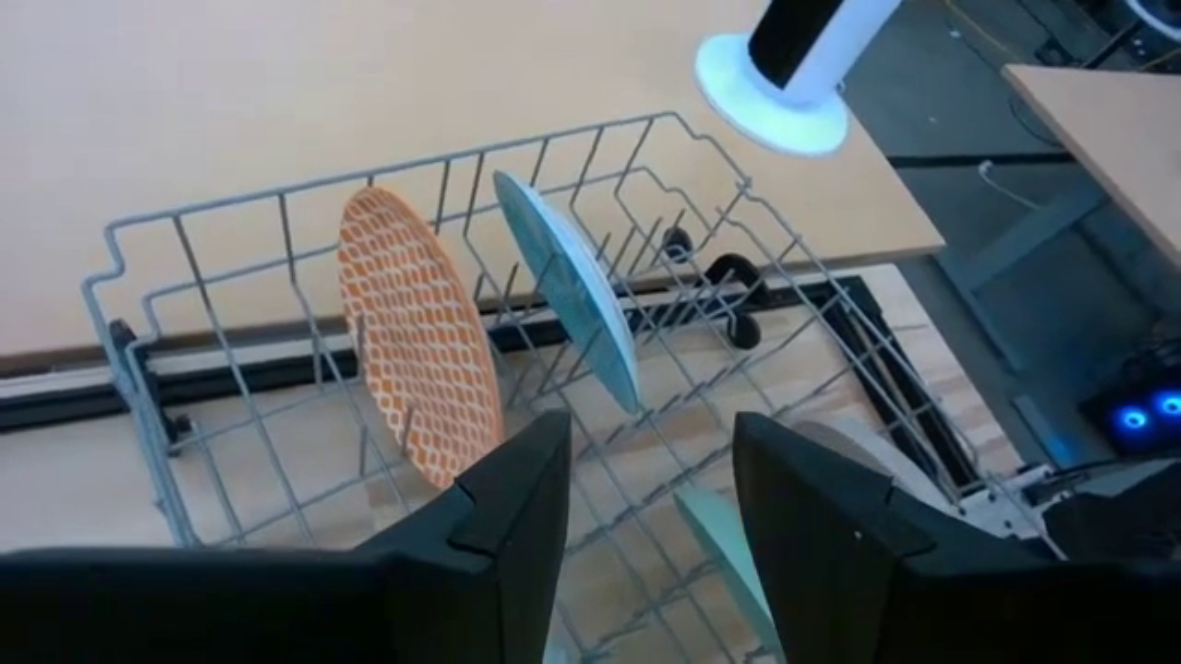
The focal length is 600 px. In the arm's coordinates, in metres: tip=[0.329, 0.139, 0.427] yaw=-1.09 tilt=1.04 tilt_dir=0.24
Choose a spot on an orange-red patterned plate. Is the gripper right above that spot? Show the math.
Orange-red patterned plate: at (419, 360)
Going straight down, the gripper lands: below the image
Gap right in the image ~ -0.035 m
Gap up in the image ~ 0.184 m
Image right, in the arm's axes = (cos(yaw), sin(yaw)) = (cos(-1.09), sin(-1.09)) = (0.462, -0.887)
Image up, in the arm's axes = (-sin(yaw), cos(yaw)) = (0.887, 0.462)
Move = gap right * image right + gap up * image up = -0.035 * (0.462, -0.887) + 0.184 * (0.887, 0.462) = (0.147, 0.116) m
New position = tip + move = (0.329, 0.139) + (0.147, 0.116) = (0.476, 0.255) m
Distance to move = sqrt(0.147**2 + 0.116**2) = 0.187 m
Lined up (within 0.02 m)? 0.187 >= 0.02, so no
